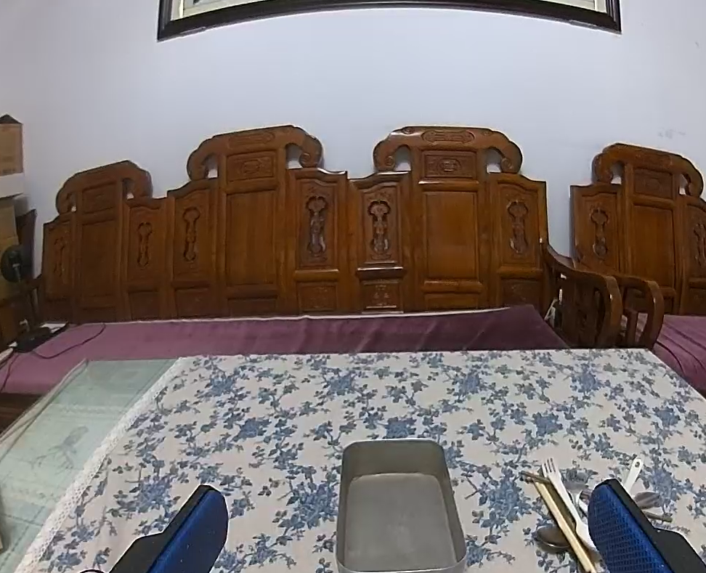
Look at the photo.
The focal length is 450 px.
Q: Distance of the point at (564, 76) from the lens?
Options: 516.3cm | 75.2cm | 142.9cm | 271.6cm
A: 142.9cm
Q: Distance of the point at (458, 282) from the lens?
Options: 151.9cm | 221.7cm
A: 151.9cm
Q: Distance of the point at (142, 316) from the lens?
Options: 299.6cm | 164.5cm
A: 164.5cm
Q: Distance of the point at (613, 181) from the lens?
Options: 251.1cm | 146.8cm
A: 146.8cm
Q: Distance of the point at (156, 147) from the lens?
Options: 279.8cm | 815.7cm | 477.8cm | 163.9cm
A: 163.9cm
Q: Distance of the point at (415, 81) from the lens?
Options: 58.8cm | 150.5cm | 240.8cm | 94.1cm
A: 150.5cm
